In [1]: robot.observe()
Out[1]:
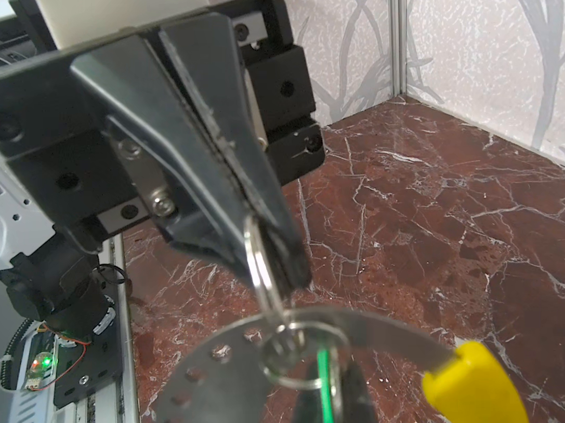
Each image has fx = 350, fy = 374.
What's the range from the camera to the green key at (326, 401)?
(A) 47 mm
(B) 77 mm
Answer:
B
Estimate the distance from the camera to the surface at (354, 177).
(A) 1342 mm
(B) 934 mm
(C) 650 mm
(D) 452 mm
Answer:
C
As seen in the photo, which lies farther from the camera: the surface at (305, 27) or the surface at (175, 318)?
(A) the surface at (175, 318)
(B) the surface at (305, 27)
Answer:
B
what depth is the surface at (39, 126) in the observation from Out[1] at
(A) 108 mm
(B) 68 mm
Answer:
A
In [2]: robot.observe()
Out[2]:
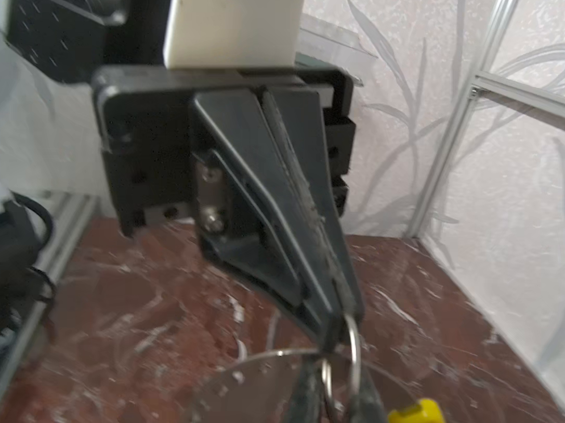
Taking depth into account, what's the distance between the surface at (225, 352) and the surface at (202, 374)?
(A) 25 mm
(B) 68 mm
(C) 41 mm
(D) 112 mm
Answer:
C
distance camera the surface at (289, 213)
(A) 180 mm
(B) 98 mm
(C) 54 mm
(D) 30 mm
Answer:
B
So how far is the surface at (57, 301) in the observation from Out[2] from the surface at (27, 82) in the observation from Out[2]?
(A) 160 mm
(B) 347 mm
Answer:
B
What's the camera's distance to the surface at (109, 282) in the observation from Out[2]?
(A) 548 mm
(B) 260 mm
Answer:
A
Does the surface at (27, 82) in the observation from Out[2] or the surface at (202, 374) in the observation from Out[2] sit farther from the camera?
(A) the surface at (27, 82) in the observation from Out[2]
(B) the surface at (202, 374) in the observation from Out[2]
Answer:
A
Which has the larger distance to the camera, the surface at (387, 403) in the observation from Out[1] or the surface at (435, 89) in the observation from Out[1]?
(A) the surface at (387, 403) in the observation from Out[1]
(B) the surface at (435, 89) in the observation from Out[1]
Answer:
B
